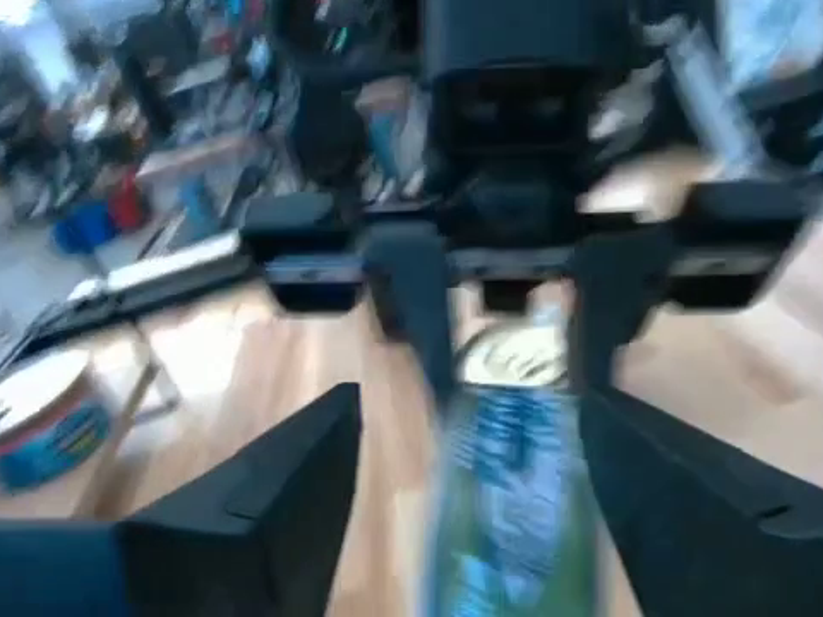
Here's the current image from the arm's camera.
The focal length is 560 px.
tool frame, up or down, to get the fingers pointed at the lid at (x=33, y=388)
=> down
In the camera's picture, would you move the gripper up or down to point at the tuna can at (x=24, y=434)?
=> down
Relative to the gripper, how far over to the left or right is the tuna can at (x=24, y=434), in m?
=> 0.230 m to the left
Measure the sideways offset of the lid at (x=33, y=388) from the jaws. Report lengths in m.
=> 0.244 m to the left
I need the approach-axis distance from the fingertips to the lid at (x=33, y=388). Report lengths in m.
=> about 0.194 m
